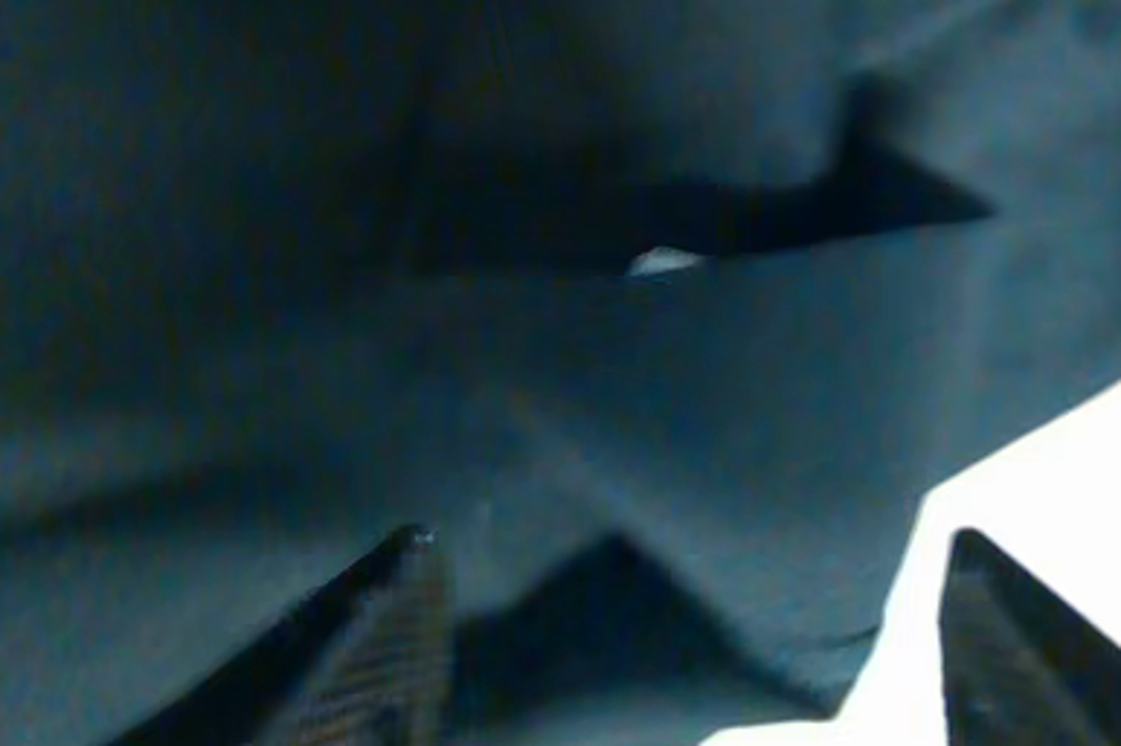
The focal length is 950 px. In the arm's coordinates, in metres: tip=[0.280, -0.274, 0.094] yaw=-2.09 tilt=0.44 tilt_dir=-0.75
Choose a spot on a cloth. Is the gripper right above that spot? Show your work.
Cloth: pixel (617, 155)
Where the gripper would land: (625, 404)
Gap right in the image ≈ -0.002 m
Gap up in the image ≈ 0.048 m
Image right, in the arm's axes = (cos(yaw), sin(yaw)) = (cos(-2.09), sin(-2.09)) = (-0.496, -0.868)
Image up, in the arm's axes = (-sin(yaw), cos(yaw)) = (0.868, -0.496)
Move = gap right · image right + gap up · image up = -0.002 · (-0.496, -0.868) + 0.048 · (0.868, -0.496) = (0.043, -0.022) m
Target = tip + move = (0.280, -0.274) + (0.043, -0.022) = (0.323, -0.296) m
Distance to move = √(0.043² + (-0.022)²) = 0.048 m
Lined up (within 0.02 m)? 0.048 ≥ 0.02, so no
